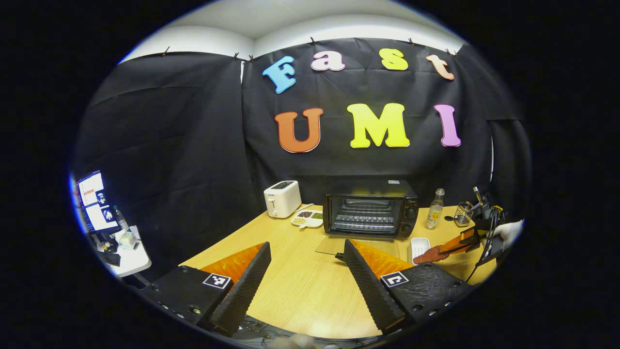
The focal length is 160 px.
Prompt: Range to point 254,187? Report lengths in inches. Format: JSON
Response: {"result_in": 40.8}

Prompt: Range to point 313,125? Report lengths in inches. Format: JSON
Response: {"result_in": 34.7}

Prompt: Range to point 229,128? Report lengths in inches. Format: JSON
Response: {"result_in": 33.6}

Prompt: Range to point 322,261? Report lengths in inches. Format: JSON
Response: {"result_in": 16.6}

